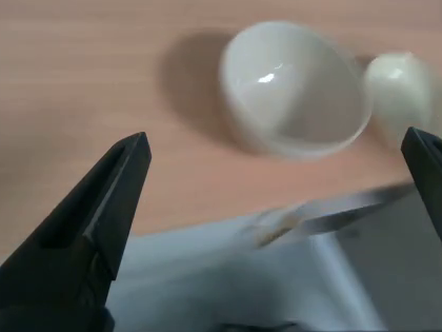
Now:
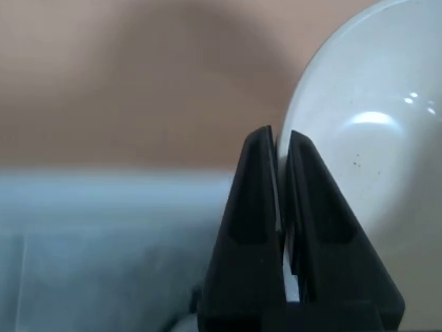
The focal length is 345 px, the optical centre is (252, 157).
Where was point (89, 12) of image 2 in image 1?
[112, 129]
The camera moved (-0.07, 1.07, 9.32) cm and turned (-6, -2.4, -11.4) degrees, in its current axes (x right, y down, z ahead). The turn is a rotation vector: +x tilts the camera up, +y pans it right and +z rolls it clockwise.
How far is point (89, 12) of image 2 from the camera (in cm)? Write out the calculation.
In image 1: (112, 129)
Lens distortion: small
With the camera's turn undone = (112, 129) rotated by (6, 2.4, 11.4) degrees = (138, 67)
Disparity in y = 67 - 12 = 55 px
Pixels from centre = 67 - 157 = -90 px
Depth = (focal length * move down - pixels from centre * move ahead) / disparity = (345 * 1.07 - (-90) * 9.32) / 55 = (369.15 - (-838.8)) / 55 = 1207.95 / 55 = 22.0 cm
